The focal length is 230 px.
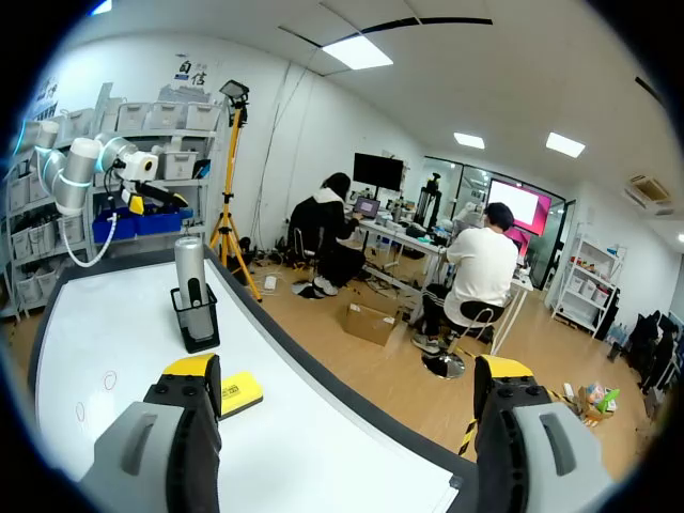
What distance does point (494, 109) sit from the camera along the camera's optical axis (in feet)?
7.025

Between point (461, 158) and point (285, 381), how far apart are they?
6.084m

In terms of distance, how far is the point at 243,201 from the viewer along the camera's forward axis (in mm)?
2423

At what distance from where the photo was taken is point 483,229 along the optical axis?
44.72 inches

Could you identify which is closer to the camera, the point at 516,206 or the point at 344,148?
the point at 516,206

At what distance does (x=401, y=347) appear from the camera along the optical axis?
1.648 meters

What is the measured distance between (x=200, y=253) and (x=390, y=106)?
419.5 centimetres

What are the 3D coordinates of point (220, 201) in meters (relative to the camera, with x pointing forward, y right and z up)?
(2.064, -1.344, 0.637)

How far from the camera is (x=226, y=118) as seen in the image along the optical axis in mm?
1786

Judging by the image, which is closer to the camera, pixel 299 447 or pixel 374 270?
pixel 299 447

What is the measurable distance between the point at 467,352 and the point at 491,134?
3.683m

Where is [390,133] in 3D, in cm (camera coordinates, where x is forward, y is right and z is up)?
(401.3, 87.9, 261.9)

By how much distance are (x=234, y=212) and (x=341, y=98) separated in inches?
93.35

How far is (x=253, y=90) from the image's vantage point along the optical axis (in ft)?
6.252

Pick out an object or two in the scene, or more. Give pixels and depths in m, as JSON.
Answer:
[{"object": "probe", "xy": [189, 276], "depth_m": 0.291}]

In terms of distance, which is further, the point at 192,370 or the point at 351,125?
the point at 351,125

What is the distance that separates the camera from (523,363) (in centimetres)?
153.2

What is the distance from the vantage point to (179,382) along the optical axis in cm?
5.7
